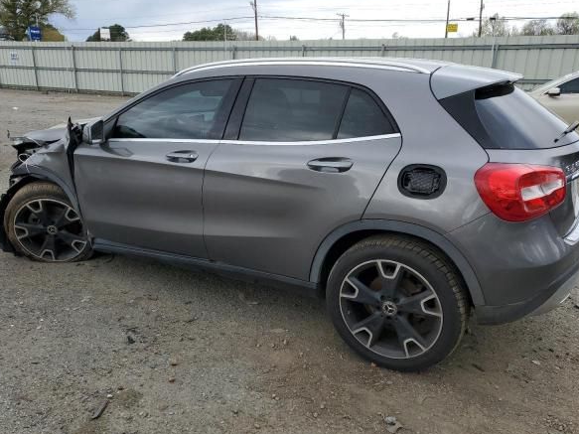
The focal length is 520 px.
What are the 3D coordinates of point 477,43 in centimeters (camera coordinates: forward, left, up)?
(1670, -597, 553)

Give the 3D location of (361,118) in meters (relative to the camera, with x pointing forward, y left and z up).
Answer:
(2.98, -0.41, 0.56)

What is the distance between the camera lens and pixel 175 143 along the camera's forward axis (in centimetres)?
356

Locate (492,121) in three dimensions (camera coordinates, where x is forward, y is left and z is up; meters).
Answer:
(2.74, -1.06, 0.50)

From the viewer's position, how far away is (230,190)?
331 cm

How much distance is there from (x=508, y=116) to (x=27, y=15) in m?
63.7

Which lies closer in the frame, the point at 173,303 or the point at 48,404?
the point at 48,404

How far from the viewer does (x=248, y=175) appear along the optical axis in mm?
3224

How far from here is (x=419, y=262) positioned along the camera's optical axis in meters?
2.74

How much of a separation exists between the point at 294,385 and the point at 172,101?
6.91 feet

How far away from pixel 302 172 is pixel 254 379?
47.9 inches

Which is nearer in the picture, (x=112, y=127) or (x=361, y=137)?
(x=361, y=137)

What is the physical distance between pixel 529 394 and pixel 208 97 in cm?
268

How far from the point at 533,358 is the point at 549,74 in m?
14.8

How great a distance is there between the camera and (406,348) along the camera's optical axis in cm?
293

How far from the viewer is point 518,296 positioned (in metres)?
2.65

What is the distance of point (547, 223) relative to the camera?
8.74 ft

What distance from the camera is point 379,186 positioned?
279 cm

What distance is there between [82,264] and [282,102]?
2.37m

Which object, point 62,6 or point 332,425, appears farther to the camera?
point 62,6

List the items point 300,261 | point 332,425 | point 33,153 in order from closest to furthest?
point 332,425 → point 300,261 → point 33,153

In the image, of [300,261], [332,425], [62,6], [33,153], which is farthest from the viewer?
[62,6]

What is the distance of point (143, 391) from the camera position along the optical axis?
281 centimetres
